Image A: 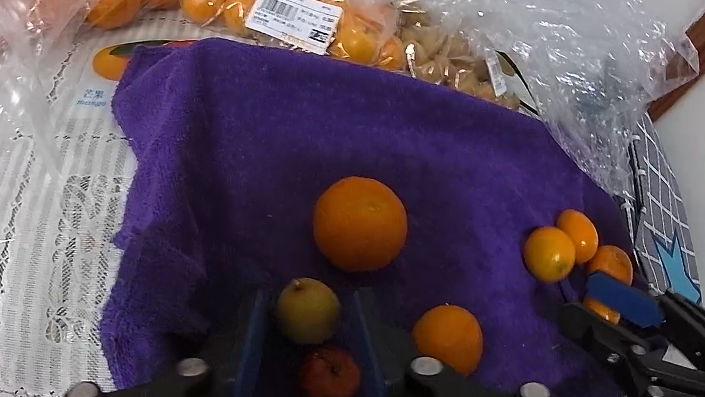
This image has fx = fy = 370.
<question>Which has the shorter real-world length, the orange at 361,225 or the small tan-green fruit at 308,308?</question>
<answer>the small tan-green fruit</answer>
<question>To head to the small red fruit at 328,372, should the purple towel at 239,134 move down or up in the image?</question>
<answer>down</answer>
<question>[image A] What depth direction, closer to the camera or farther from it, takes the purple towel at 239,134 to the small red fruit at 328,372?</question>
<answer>closer</answer>
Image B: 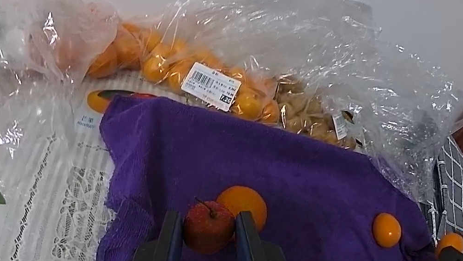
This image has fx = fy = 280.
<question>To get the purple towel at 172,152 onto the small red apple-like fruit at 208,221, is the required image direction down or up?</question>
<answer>down</answer>
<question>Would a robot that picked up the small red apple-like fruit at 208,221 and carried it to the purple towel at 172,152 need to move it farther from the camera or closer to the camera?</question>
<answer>farther</answer>
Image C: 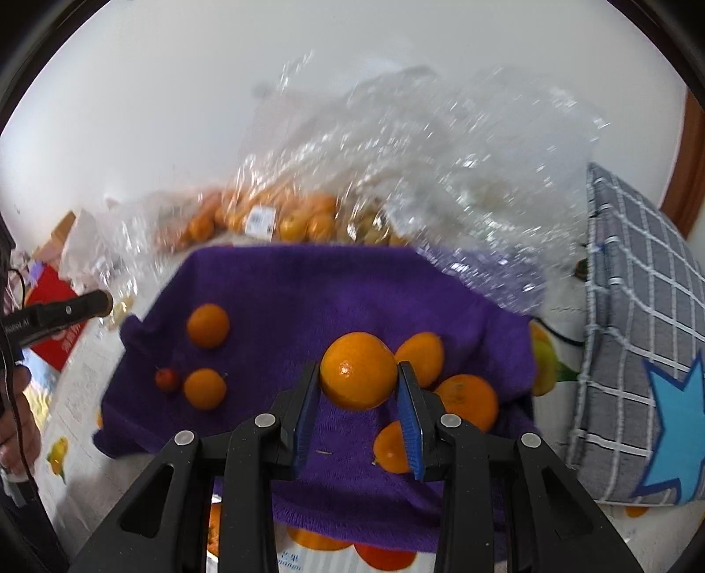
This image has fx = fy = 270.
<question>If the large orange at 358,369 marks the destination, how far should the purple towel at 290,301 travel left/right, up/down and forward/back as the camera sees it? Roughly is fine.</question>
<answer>right 62 millimeters, down 26 millimeters, back 140 millimeters</answer>
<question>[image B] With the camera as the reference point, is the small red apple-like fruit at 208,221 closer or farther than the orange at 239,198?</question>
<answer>closer</answer>
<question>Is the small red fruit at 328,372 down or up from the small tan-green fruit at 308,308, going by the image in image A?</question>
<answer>down</answer>
